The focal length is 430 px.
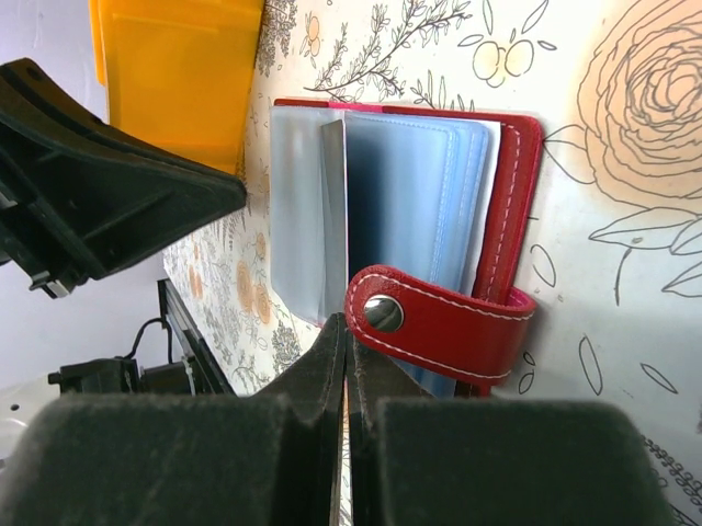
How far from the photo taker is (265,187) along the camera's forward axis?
0.260 meters

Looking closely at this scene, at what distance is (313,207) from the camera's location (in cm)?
18.9

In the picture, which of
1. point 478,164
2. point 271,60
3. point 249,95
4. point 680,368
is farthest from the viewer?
point 249,95

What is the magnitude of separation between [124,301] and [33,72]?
24.55 inches

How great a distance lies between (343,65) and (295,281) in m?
0.101

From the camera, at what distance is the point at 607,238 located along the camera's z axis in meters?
0.089

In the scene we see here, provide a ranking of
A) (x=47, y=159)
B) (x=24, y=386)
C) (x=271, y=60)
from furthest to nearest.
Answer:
(x=24, y=386), (x=271, y=60), (x=47, y=159)

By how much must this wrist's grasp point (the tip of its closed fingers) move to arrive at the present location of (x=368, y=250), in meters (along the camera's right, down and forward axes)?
(0.007, -0.026, 0.005)

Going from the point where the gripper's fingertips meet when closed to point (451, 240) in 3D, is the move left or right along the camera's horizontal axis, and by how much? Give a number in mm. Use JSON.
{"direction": "right", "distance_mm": 29}

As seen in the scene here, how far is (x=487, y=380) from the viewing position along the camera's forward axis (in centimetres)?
10.0

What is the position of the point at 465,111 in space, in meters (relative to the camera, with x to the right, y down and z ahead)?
(0.031, -0.043, 0.118)

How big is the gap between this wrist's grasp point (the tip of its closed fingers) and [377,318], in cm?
4.9

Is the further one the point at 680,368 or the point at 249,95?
the point at 249,95

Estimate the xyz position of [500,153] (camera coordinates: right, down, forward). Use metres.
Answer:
(0.036, -0.027, 0.103)

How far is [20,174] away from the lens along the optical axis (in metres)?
0.186

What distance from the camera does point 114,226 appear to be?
0.216m

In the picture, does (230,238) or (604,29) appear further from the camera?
(230,238)

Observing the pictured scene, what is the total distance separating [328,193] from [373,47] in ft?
0.182

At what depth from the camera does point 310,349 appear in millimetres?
108

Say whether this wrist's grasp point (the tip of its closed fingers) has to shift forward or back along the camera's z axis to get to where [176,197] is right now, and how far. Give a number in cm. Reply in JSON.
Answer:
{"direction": "forward", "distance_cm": 6.9}

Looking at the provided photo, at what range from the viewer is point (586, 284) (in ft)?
0.307

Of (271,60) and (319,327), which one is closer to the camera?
(319,327)

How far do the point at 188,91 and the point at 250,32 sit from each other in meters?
0.048

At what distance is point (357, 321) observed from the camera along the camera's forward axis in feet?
0.341

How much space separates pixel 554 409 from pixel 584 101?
80mm

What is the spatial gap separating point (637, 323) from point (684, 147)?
0.112ft

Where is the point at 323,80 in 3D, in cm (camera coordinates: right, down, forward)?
(-1.2, -8.1, 18.5)
